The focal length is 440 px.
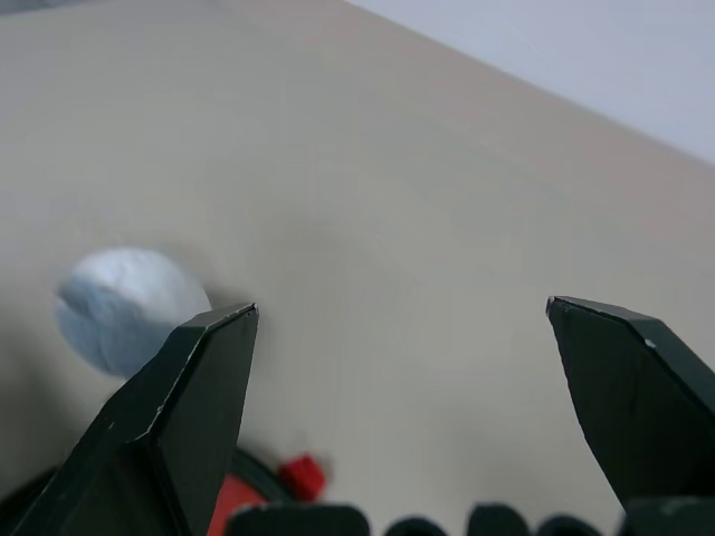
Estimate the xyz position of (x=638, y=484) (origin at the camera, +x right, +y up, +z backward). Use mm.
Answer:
(47, -35, -71)

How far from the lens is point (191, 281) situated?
0.243m

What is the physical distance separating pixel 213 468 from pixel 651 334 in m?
0.077

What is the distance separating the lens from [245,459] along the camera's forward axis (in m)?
0.218

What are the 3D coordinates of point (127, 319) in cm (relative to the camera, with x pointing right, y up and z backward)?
(-11.0, -2.6, -21.5)

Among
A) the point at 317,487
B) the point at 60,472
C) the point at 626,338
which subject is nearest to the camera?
the point at 60,472

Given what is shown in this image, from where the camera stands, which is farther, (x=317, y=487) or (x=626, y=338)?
(x=317, y=487)

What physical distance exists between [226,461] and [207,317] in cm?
2.7

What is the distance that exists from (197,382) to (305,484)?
0.174 m

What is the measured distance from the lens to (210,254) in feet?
1.064

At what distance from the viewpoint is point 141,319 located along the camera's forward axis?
0.217 m

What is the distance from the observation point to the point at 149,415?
0.059m

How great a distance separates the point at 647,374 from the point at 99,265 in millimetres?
233

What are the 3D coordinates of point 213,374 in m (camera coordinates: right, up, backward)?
(-0.024, -0.018, -0.075)

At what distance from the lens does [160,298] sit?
0.222 m

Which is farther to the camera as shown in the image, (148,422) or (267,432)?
(267,432)

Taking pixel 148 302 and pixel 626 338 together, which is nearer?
pixel 626 338

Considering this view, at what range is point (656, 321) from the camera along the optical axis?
7.6 cm

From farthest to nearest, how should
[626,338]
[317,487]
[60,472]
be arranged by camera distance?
[317,487] → [626,338] → [60,472]

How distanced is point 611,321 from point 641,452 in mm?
22

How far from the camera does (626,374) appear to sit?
7.4 cm

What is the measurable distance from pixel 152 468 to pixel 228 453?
0.026 metres

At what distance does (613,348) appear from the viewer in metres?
0.078
